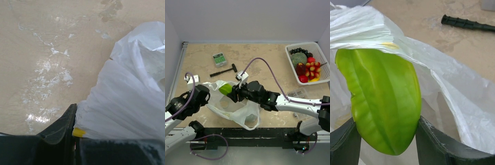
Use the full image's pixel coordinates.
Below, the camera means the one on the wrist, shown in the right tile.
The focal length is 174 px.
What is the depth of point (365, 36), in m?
0.114
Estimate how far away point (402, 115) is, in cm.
11.7
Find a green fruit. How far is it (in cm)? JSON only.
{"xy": [385, 97], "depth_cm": 11.3}
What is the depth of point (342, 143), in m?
0.083
